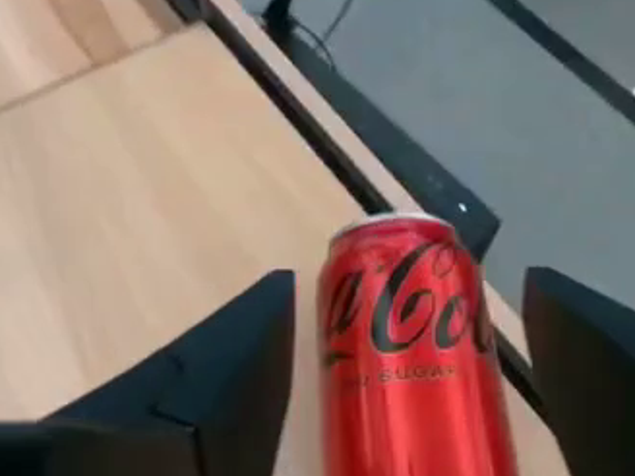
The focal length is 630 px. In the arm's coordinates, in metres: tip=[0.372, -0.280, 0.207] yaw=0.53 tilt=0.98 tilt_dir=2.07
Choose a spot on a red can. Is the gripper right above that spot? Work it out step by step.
Red can: at (436, 442)
Spot straight below the gripper: (418, 289)
Offset right in the image: about 0.001 m
Offset up in the image: about -0.025 m
Image right, in the arm's axes = (cos(yaw), sin(yaw)) = (cos(0.53), sin(0.53)) = (0.863, 0.506)
Image up, in the arm's axes = (-sin(yaw), cos(yaw)) = (-0.506, 0.863)
Move = offset right * image right + offset up * image up = 0.001 * (0.863, 0.506) + (-0.025) * (-0.506, 0.863) = (0.014, -0.021) m
New position = tip + move = (0.372, -0.280) + (0.014, -0.021) = (0.386, -0.301) m
Length of the move = sqrt(0.014^2 + (-0.021)^2) = 0.025 m
Lined up (within 0.02 m)? 0.025 >= 0.02, so no
